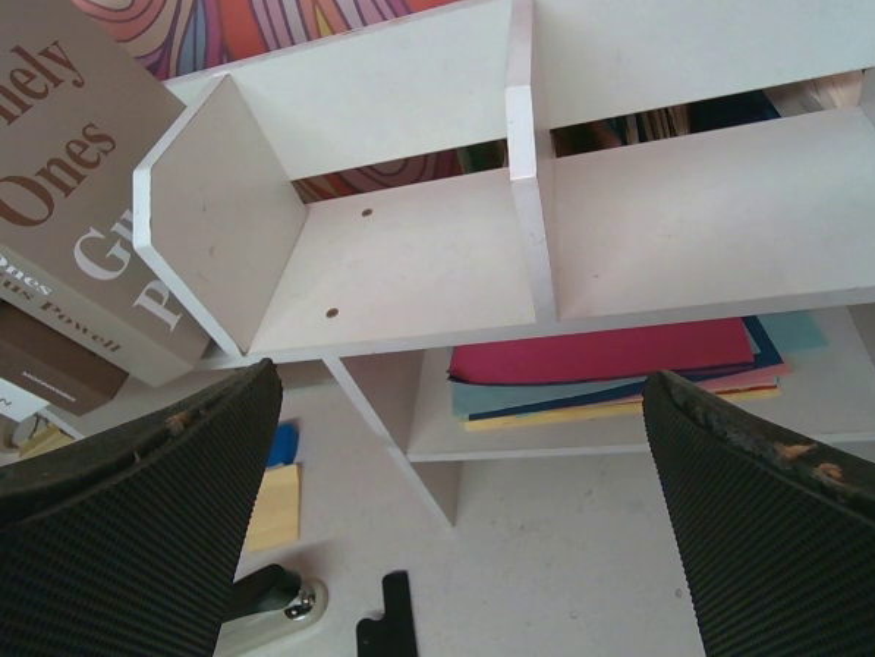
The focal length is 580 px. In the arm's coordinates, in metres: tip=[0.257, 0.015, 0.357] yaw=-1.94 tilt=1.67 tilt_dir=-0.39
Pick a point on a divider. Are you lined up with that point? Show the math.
Divider: pixel (525, 93)
Where the gripper would land if lowered straight down: (540, 550)
Offset right in the picture ≈ 0.027 m (measured in the arm's xy plane; from this camera angle, the point appears left of the landing spot)
Offset up in the picture ≈ 0.136 m
Picture right, in the arm's axes = (cos(yaw), sin(yaw)) = (cos(-1.94), sin(-1.94)) = (-0.361, -0.933)
Picture up, in the arm's axes = (-sin(yaw), cos(yaw)) = (0.933, -0.361)
Move = offset right · picture right + offset up · picture up = 0.027 · (-0.361, -0.933) + 0.136 · (0.933, -0.361) = (0.117, -0.074) m
New position = tip + move = (0.257, 0.015) + (0.117, -0.074) = (0.374, -0.059) m
Distance to move = √(0.117² + (-0.074)²) = 0.138 m
Lined up (within 0.02 m)? 0.138 ≥ 0.02, so no
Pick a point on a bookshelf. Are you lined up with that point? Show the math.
Bookshelf: pixel (799, 213)
Where the gripper would land if lowered straight down: (540, 550)
Offset right in the picture ≈ 0.151 m
Offset up in the picture ≈ 0.157 m
Picture right, in the arm's axes = (cos(yaw), sin(yaw)) = (cos(-1.94), sin(-1.94)) = (-0.361, -0.933)
Picture up, in the arm's axes = (-sin(yaw), cos(yaw)) = (0.933, -0.361)
Move = offset right · picture right + offset up · picture up = 0.151 · (-0.361, -0.933) + 0.157 · (0.933, -0.361) = (0.092, -0.198) m
New position = tip + move = (0.257, 0.015) + (0.092, -0.198) = (0.349, -0.183) m
Distance to move = √(0.092² + (-0.198)²) = 0.218 m
Lined up (within 0.02 m)? 0.218 ≥ 0.02, so no
